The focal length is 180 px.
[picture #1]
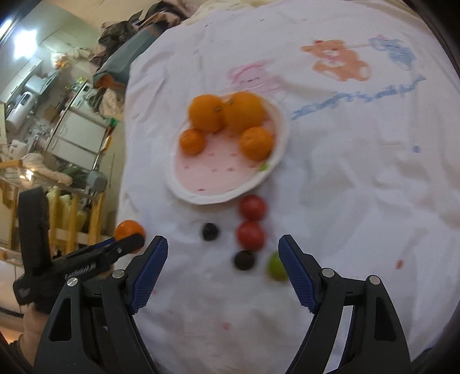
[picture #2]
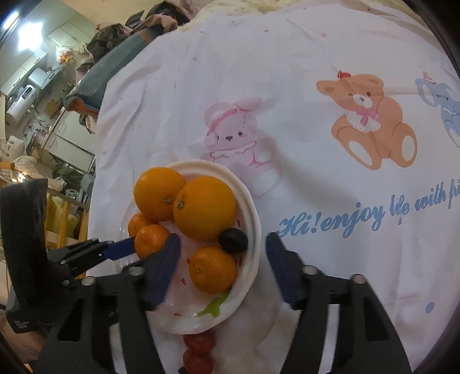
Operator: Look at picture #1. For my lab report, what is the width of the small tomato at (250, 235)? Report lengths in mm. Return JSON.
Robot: {"estimate_mm": 29}
